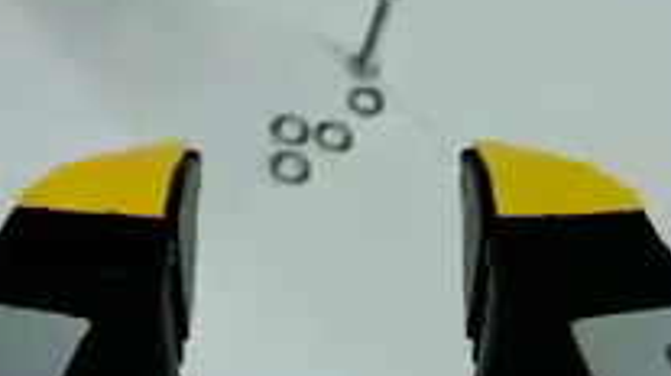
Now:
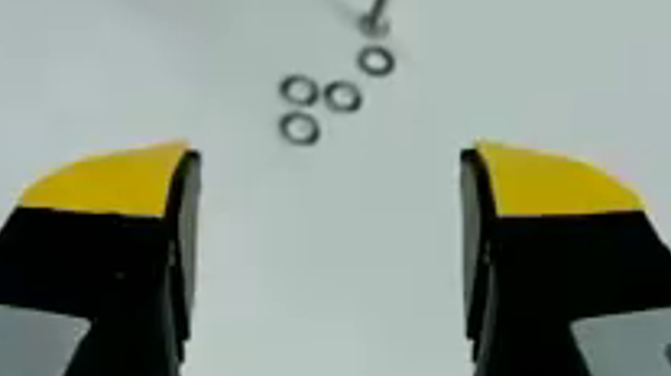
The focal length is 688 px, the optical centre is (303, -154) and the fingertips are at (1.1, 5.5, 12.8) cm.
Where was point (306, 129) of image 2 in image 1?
[297, 167]
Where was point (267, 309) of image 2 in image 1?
[262, 340]
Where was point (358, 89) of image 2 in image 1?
[348, 128]
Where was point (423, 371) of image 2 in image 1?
out of view
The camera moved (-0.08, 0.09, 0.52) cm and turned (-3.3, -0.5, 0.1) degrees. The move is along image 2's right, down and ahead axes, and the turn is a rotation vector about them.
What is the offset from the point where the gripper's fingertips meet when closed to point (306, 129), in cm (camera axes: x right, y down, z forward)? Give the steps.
In image 1: (297, 167)
Lens distortion: too large to triangulate
Depth by eye ≈ 29.5 cm
Right of the camera ≈ 0.1 cm
Down from the camera ≈ 12.9 cm
From the fingertips = (right, down, depth) − fingertips = (0.1, 12.9, 29.5) − (1.1, 5.5, 12.8) = (-1.0, 7.4, 16.7) cm
Between the fingers? no
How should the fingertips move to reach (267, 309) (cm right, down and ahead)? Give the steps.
In image 1: (262, 340)
Lens distortion: too large to triangulate
Depth by eye ≈ 22.2 cm
Right of the camera ≈ -1.4 cm
Down from the camera ≈ 17.9 cm
From the fingertips = (right, down, depth) − fingertips = (-1.4, 17.9, 22.2) − (1.1, 5.5, 12.8) = (-2.5, 12.4, 9.4) cm
Between the fingers? no
